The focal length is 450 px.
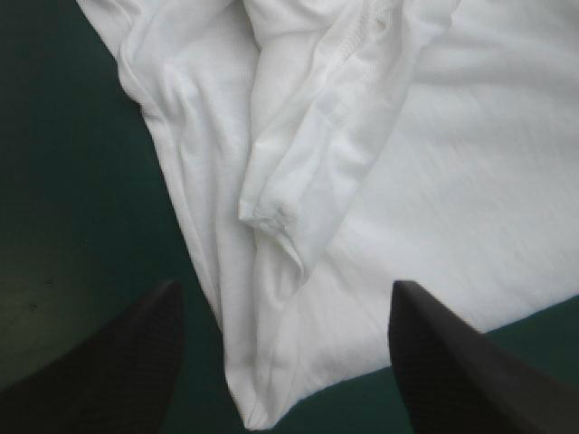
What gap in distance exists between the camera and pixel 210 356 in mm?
235

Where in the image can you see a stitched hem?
(291, 250)

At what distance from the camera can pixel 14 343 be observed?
0.222 meters

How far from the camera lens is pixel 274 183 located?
0.197 metres

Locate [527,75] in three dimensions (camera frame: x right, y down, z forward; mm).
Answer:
(132, -65, 246)

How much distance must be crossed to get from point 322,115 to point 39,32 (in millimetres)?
143

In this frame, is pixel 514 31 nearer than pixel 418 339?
No

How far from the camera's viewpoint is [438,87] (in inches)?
9.54

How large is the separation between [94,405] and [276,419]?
0.180 m

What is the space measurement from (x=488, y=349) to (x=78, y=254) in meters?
0.199

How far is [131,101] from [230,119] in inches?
1.97

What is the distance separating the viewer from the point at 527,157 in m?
0.252

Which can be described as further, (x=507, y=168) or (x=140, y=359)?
(x=507, y=168)

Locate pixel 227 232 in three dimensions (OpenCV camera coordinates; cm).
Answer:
(-2.9, 1.9, 22.4)

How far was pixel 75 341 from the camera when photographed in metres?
0.226

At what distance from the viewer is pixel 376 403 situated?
0.806 ft

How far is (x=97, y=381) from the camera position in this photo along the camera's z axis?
0.072 metres
